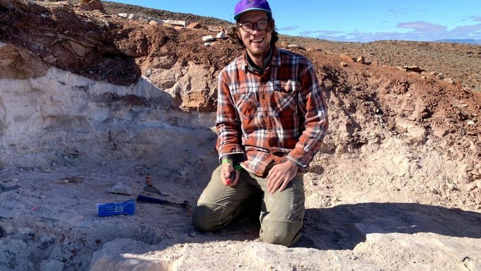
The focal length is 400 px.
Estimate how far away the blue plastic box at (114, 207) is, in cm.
315.2
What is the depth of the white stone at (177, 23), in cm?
648.0
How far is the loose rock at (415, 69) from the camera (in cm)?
571.3
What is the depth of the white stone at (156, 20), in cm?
638.3
